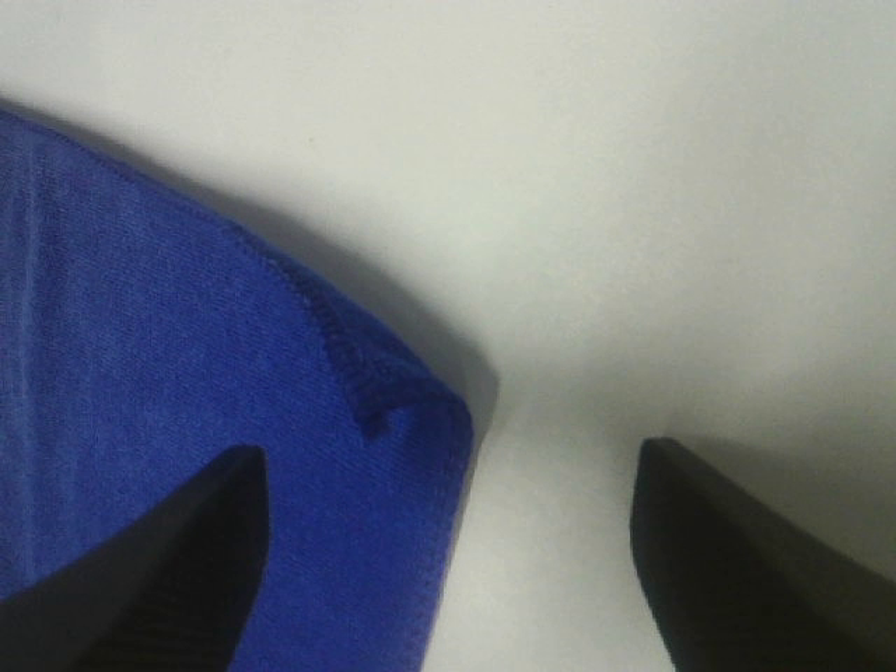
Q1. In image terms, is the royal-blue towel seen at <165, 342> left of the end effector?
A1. Yes

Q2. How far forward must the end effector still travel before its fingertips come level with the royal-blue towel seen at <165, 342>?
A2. About 0.08 m along the axis.

